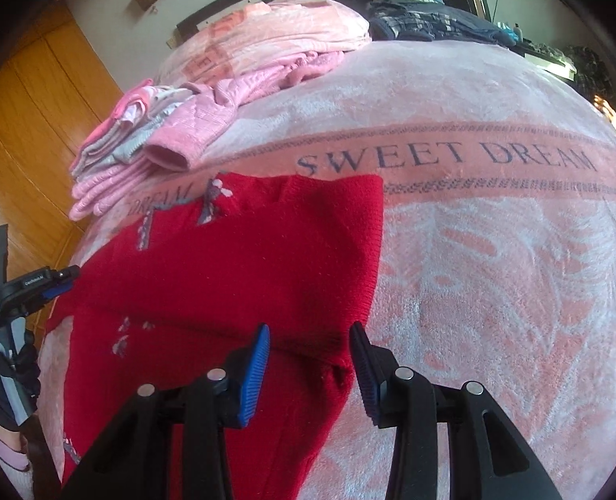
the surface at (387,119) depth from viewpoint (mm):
273
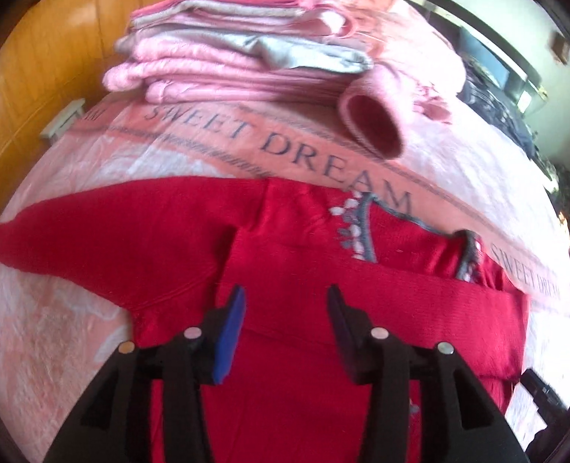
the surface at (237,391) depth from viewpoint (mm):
133
